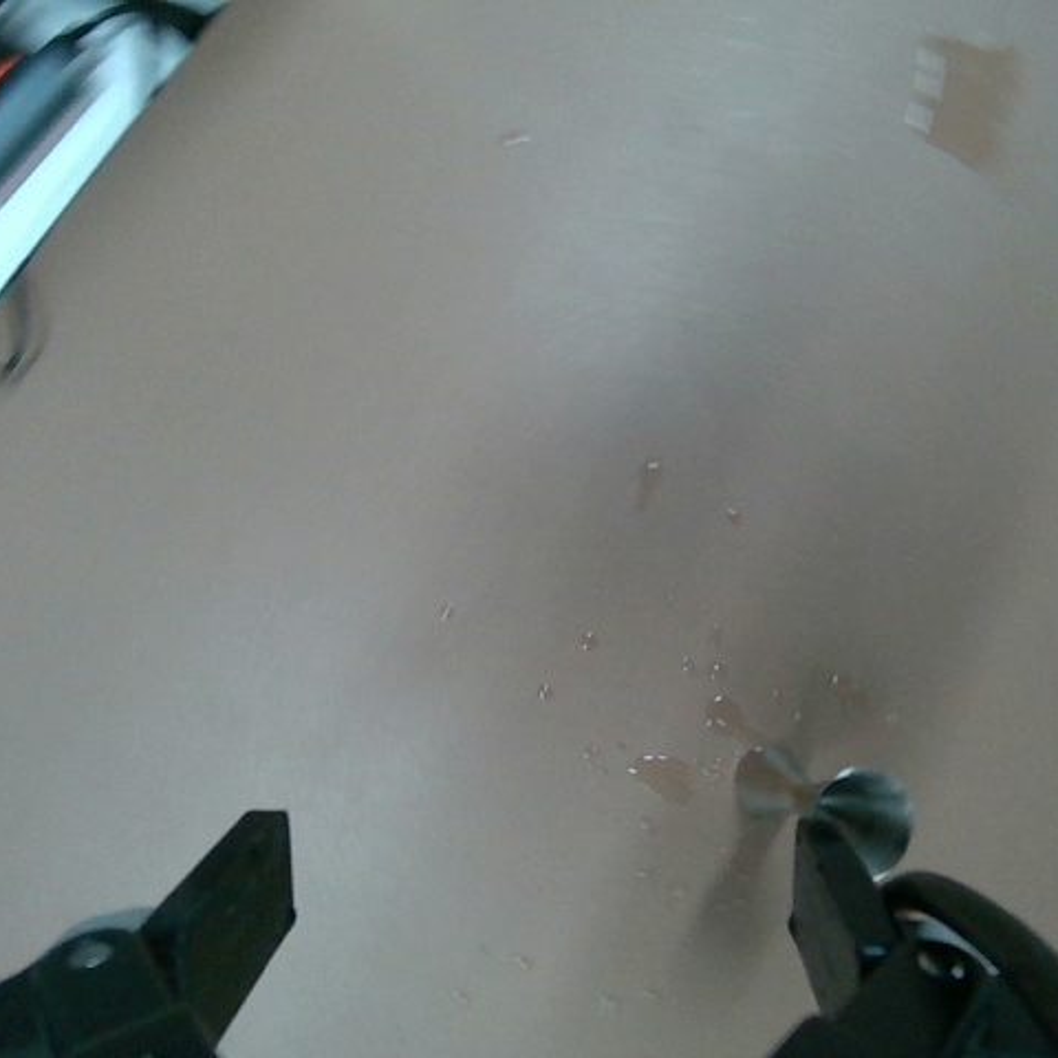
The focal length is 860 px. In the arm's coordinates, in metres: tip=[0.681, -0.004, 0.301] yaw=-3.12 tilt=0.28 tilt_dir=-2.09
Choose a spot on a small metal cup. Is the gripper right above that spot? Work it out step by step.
Small metal cup: pixel (834, 799)
Going straight down, the gripper lands at: (501, 736)
Offset right in the image ≈ 0.149 m
Offset up in the image ≈ -0.026 m
Image right, in the arm's axes = (cos(yaw), sin(yaw)) = (cos(-3.12), sin(-3.12)) = (-1.000, -0.022)
Image up, in the arm's axes = (-sin(yaw), cos(yaw)) = (0.022, -1.000)
Move = offset right × image right + offset up × image up = 0.149 × (-1.000, -0.022) + (-0.026) × (0.022, -1.000) = (-0.150, 0.023) m
Goal = tip + move = (0.681, -0.004) + (-0.150, 0.023) = (0.531, 0.019) m
Distance to move = √((-0.150)² + 0.023²) = 0.152 m
Lined up (within 0.02 m)? 0.152 ≥ 0.02, so no
